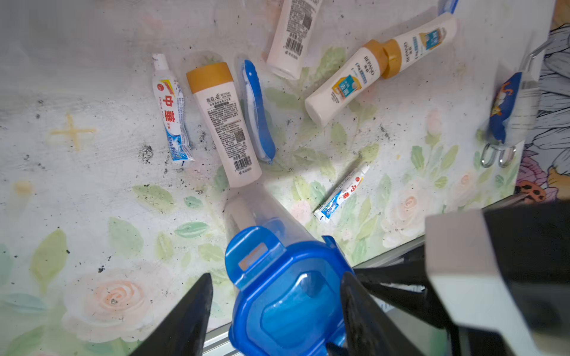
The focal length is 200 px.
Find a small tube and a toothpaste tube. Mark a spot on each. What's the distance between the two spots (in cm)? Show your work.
Small tube: at (340, 194), depth: about 28.8 cm
Toothpaste tube: at (169, 107), depth: about 19.2 cm
Gap in the image plane: about 21.2 cm
Depth gap = 28.8 - 19.2 = 9.6 cm
Straight-line distance = sqrt(gap in the image plane^2 + depth gap^2) = sqrt(21.2^2 + 9.6^2) = 23.3 cm
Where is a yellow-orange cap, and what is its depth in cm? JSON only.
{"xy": [211, 77], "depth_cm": 19.1}
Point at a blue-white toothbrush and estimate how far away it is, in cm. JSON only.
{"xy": [257, 110], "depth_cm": 22.0}
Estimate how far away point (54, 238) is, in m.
0.195
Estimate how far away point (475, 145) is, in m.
0.395
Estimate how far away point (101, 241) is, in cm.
20.9
